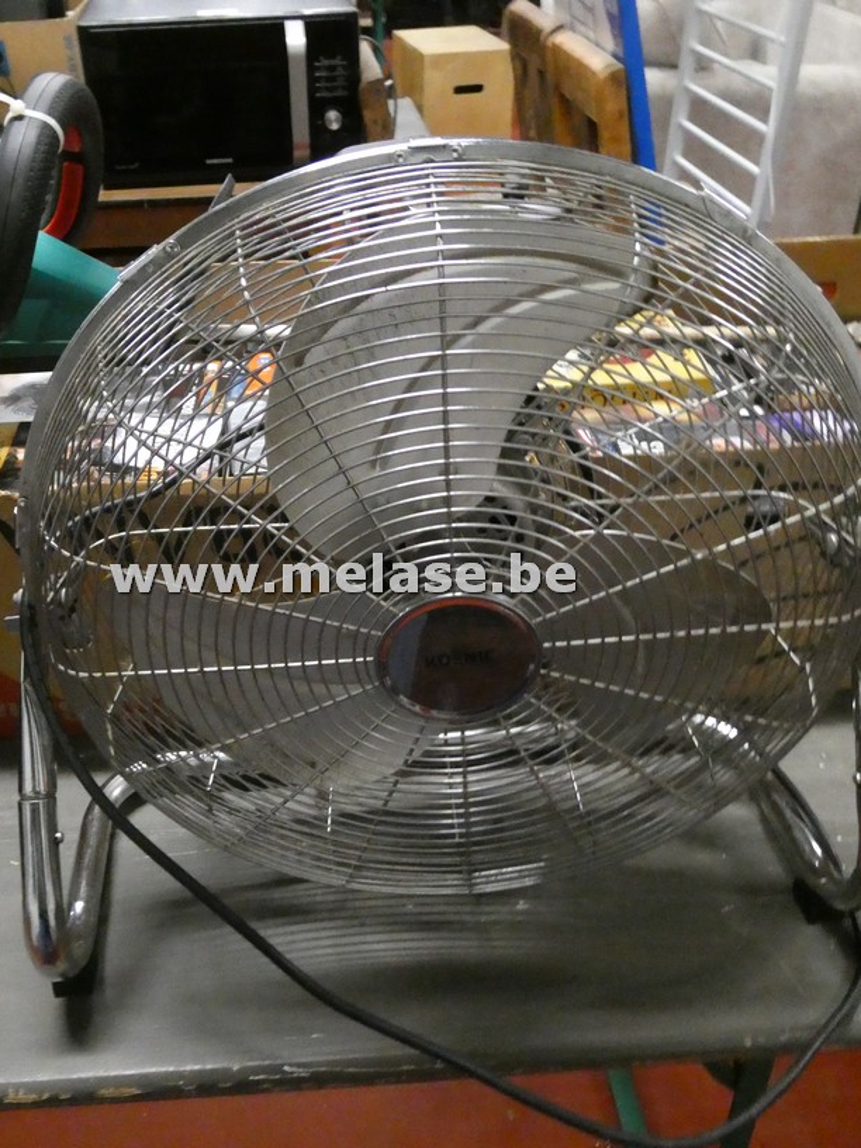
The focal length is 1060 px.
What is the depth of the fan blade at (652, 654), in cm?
66.9
